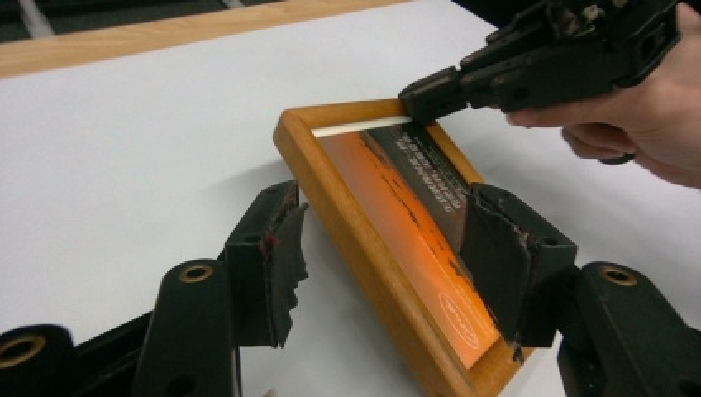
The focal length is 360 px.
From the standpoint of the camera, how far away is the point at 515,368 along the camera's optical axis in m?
0.169

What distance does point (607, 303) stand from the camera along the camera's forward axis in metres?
0.061

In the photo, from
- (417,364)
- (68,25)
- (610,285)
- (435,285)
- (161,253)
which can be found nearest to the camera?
(610,285)

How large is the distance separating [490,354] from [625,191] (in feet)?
0.816

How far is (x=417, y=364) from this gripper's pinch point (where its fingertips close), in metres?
0.081

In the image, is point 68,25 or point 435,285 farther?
point 68,25

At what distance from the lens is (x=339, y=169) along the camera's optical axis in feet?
0.638

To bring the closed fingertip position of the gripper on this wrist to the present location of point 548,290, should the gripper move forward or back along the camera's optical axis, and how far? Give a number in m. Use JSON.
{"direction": "back", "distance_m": 0.038}

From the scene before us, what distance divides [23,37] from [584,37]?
1668 millimetres

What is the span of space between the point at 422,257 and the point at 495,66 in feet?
0.368

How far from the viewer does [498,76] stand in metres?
0.191

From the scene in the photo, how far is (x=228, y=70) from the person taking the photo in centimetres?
33.0

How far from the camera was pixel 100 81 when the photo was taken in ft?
0.955

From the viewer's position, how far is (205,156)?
259 mm

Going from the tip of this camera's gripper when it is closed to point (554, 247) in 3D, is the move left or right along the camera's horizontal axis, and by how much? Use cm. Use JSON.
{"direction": "right", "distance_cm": 3.2}

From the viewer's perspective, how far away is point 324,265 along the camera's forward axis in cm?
22.0

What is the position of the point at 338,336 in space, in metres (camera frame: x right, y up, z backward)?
(-0.007, -0.075, -0.194)

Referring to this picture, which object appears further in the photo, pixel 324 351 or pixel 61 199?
pixel 61 199

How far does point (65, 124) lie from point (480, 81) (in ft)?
0.930

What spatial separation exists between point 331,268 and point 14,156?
219 mm

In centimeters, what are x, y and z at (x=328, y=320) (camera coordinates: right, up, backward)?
(-1.3, -6.7, -19.9)

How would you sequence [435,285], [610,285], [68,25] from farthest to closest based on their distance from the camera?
[68,25], [435,285], [610,285]

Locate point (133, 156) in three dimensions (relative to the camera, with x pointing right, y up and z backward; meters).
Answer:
(-0.151, 0.030, -0.248)

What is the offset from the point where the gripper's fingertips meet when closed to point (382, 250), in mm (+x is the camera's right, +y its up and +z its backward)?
(5, -17, -53)

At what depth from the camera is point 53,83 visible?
0.923 feet

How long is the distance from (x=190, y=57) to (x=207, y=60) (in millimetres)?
16

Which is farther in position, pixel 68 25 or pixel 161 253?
pixel 68 25
